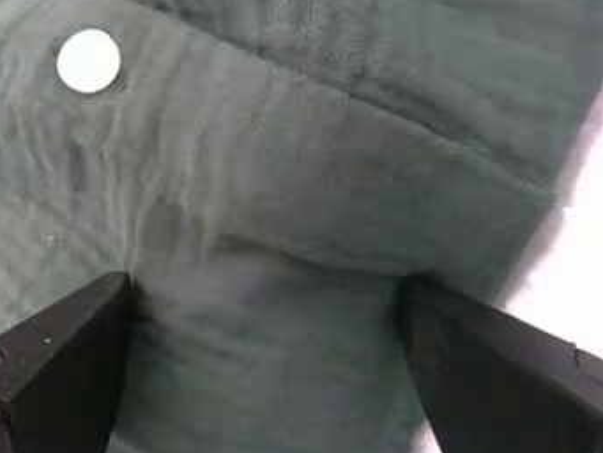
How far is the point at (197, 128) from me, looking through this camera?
0.098 metres
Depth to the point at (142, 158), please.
0.101 metres
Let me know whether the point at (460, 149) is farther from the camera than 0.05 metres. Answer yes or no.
yes
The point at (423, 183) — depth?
0.098 metres
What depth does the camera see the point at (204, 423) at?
0.103 metres
